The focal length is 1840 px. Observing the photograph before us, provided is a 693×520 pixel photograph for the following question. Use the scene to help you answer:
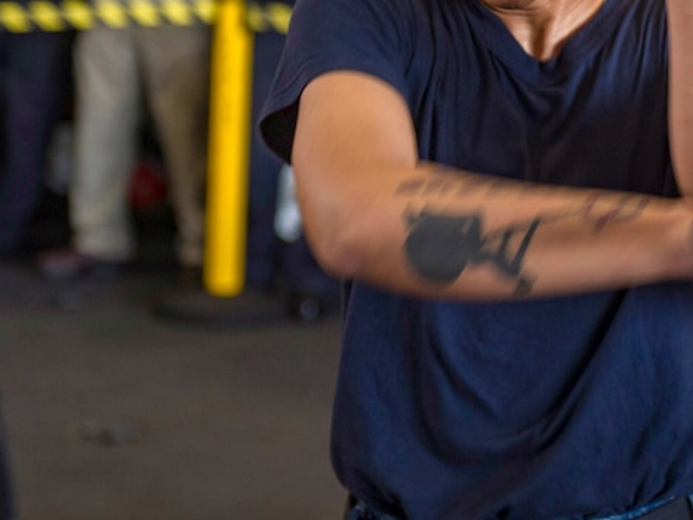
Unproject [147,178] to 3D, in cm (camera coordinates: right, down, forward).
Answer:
(-88, -36, 816)

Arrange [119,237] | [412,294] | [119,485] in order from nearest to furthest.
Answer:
1. [412,294]
2. [119,485]
3. [119,237]

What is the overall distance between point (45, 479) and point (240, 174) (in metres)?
2.16

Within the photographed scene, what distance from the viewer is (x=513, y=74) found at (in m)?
1.78

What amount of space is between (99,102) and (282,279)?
103cm

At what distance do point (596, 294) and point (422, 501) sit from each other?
0.26 meters

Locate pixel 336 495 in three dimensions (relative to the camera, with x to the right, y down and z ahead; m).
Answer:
(-0.02, 0.60, 4.70)

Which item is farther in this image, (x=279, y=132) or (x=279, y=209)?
(x=279, y=209)

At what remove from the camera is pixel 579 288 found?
1500mm

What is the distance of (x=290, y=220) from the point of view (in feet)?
22.2

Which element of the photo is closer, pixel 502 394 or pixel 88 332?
pixel 502 394

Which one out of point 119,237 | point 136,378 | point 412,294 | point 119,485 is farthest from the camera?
point 119,237

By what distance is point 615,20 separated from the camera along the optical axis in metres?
1.81

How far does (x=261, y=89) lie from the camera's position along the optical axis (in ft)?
21.4

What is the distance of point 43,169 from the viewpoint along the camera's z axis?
7.63 metres

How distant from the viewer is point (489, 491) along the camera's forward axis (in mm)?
1765

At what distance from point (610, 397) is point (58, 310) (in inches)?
200

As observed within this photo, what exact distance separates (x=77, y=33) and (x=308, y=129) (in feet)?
18.9

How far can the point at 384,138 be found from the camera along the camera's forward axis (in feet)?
5.27

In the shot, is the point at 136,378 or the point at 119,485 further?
the point at 136,378

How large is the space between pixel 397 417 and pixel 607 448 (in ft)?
0.67

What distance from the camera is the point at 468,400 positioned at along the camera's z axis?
1.77 m

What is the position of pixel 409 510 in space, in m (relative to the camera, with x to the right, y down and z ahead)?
(0.06, 0.24, 1.78)
